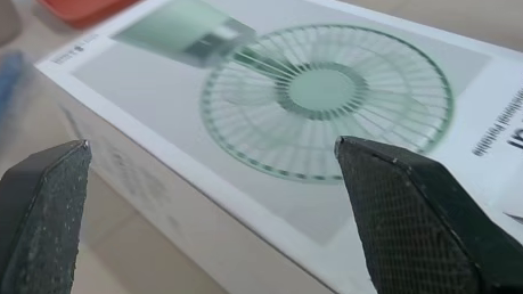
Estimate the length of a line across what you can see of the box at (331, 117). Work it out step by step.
Real size ≈ 16.7 cm
Edge pixels: (199, 266), (418, 22)
Size in the image = √((418 − 199)² + (266 − 22)²) = 328 px
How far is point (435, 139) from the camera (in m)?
0.17
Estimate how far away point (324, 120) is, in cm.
19.0
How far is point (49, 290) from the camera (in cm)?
7.1
